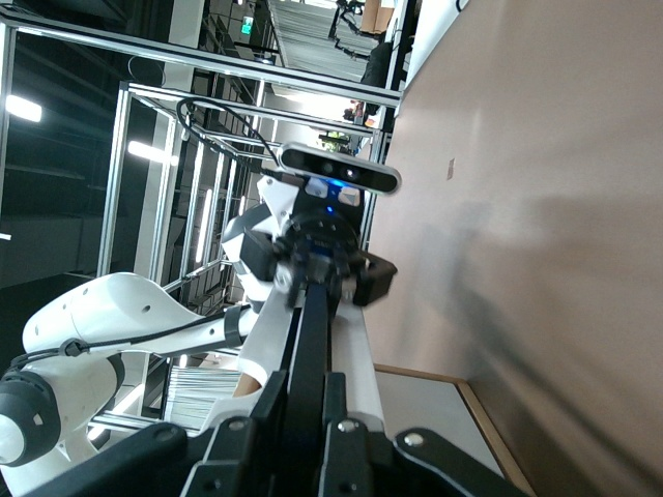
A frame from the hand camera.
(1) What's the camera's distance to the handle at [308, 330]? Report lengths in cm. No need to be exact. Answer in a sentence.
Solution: The handle at [308, 330] appears at a camera distance of 18 centimeters.
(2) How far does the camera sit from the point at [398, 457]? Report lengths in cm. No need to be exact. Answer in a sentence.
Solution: From the lens, the point at [398, 457] is about 11 centimeters away.
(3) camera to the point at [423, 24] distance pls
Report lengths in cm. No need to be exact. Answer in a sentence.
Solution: The depth of the point at [423, 24] is 105 centimeters.
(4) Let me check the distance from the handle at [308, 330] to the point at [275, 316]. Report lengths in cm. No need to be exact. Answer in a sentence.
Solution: The point at [275, 316] lies at a distance from the handle at [308, 330] of about 5 centimeters.
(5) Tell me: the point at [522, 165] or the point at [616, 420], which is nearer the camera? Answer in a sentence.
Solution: Between the point at [522, 165] and the point at [616, 420], the one more in the foreground is the point at [616, 420].
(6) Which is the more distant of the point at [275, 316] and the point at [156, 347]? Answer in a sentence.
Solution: Measured from the camera, the farther of the point at [275, 316] and the point at [156, 347] is the point at [156, 347].
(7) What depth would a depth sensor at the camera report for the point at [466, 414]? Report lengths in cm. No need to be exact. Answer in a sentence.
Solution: In camera coordinates, the point at [466, 414] has a depth of 32 centimeters.
